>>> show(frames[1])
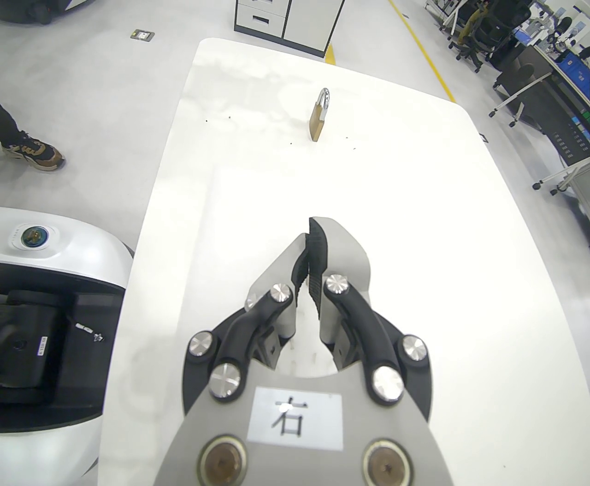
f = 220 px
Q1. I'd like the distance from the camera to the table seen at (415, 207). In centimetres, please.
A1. 32.0

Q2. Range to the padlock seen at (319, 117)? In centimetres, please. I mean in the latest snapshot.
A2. 30.5

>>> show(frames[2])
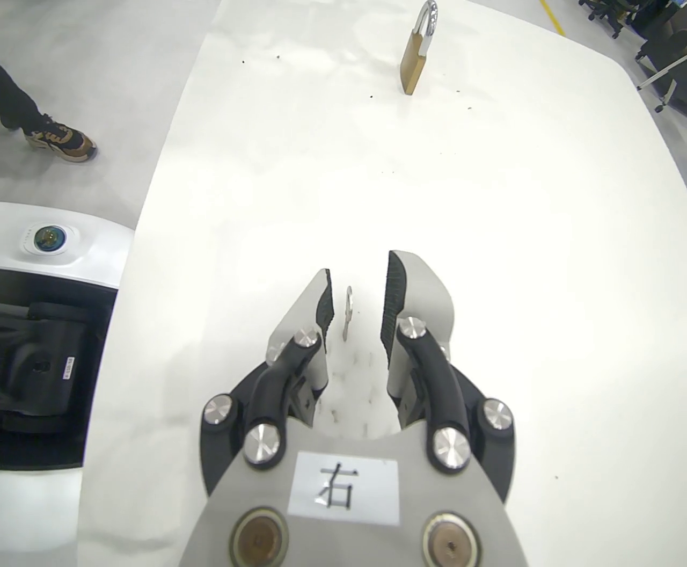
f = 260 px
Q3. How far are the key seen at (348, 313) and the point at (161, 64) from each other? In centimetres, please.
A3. 155.9

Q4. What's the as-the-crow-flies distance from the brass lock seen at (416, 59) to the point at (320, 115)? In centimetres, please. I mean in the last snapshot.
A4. 10.0

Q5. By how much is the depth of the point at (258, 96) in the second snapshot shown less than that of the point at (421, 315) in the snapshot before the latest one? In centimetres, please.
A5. 3.7

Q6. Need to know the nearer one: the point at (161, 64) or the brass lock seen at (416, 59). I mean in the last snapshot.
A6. brass lock seen at (416, 59)

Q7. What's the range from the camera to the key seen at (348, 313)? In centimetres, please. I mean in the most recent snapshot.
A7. 15.8

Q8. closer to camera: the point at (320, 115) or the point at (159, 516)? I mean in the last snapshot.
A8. point at (159, 516)

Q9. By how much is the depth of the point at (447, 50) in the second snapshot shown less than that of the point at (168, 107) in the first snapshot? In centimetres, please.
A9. 91.7

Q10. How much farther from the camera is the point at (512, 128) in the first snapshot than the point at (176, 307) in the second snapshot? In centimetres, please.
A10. 233.3

